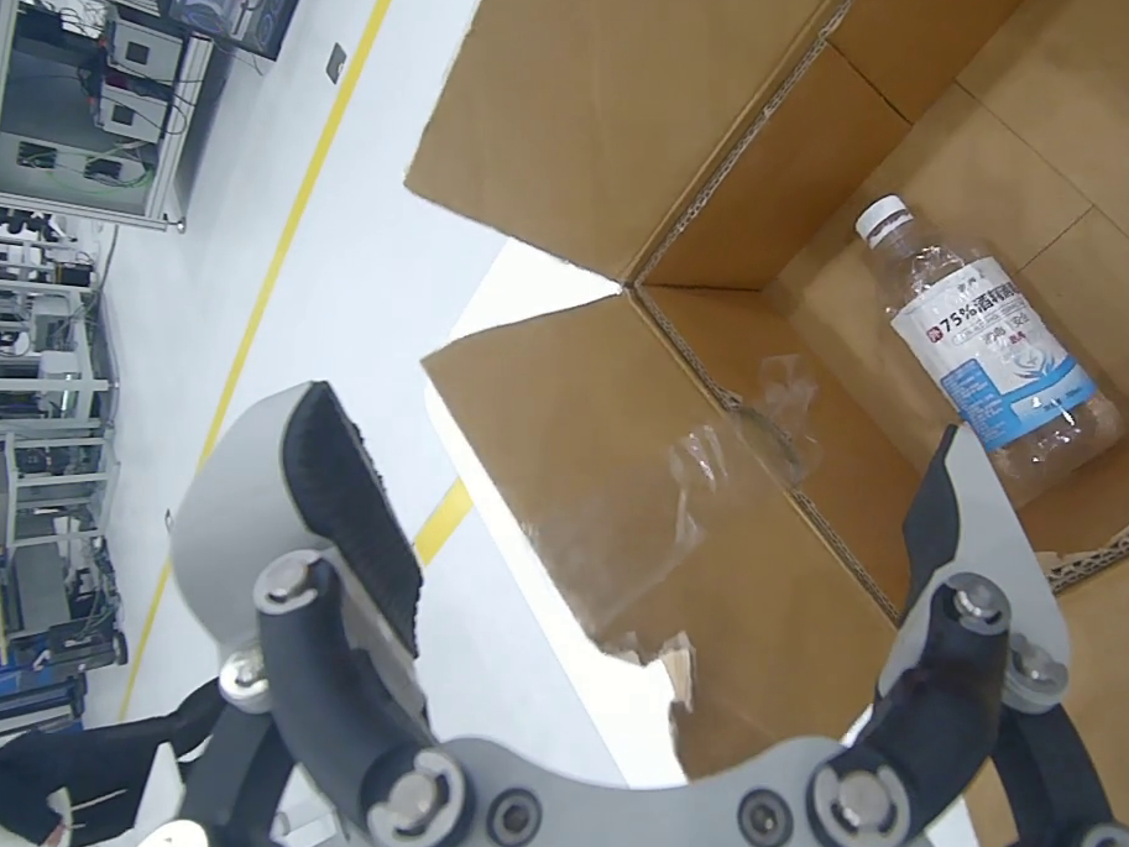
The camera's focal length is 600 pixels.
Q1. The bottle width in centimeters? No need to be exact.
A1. 6

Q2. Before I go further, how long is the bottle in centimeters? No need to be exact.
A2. 19

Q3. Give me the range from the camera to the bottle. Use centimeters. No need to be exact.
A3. 31

